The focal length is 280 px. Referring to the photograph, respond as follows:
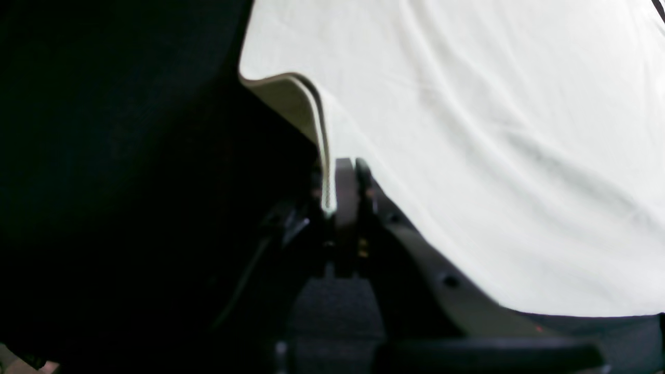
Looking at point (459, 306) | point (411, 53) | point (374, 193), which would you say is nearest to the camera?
point (459, 306)

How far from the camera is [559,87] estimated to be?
0.27 meters

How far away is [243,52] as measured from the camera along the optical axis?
15.2 cm

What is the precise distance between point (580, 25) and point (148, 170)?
1.368 ft

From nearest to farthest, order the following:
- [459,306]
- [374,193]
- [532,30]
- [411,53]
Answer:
[459,306], [374,193], [411,53], [532,30]

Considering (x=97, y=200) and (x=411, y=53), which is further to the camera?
(x=411, y=53)

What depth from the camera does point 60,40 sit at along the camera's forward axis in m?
0.12

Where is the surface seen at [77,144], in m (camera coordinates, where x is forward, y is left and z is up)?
(0.119, 0.111, 0.020)

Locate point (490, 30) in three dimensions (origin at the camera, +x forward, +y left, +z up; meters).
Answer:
(0.240, -0.130, 0.136)

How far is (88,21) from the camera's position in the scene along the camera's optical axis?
12.9 cm

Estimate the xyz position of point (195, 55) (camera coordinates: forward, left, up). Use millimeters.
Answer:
(141, 72, 68)

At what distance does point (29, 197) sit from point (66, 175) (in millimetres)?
15

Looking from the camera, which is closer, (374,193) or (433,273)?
(433,273)

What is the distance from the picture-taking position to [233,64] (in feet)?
0.48

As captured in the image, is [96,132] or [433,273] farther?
[96,132]

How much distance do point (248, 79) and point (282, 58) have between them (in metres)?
0.03

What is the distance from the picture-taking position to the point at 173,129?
13.2cm

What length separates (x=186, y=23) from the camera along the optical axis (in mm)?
142

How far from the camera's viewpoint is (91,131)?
121mm

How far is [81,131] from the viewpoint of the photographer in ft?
0.39

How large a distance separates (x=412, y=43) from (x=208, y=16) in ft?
0.43

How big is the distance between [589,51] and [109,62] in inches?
16.29

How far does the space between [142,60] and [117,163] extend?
0.05m
